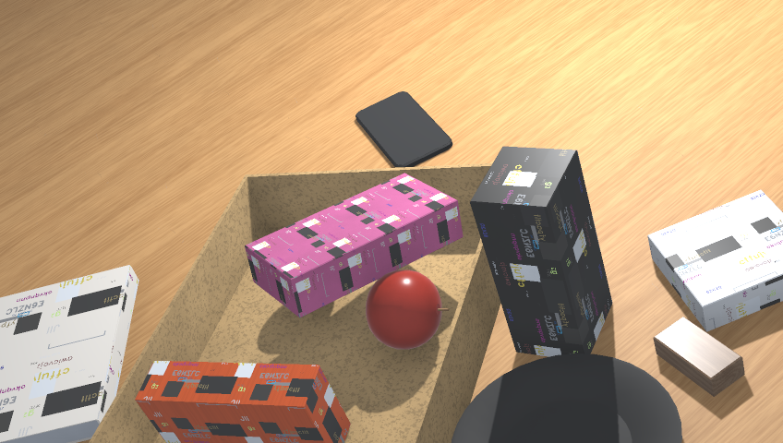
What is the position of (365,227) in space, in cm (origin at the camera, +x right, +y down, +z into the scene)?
(-2.4, 0.6, 109.7)

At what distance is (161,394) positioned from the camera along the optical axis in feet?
3.379

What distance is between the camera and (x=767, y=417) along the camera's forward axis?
3.080ft

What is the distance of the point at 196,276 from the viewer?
3.878 ft

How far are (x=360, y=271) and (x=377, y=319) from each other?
46 millimetres

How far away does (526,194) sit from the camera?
37.41 inches

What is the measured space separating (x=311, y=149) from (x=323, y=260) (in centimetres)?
39.3

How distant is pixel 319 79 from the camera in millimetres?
1550

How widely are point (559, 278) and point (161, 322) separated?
1.279 feet

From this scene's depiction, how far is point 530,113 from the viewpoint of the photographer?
4.448 ft

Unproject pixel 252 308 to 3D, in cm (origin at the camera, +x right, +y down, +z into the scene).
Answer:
(-14.3, 9.0, 122.0)

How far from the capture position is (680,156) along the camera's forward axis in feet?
4.001

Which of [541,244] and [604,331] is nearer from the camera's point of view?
[541,244]

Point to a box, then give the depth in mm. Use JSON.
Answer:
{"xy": [242, 403], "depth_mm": 993}

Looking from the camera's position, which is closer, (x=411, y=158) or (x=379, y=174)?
(x=379, y=174)

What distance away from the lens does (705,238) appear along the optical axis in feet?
3.509

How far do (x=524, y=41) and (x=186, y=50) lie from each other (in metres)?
0.528

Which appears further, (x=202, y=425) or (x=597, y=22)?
(x=597, y=22)
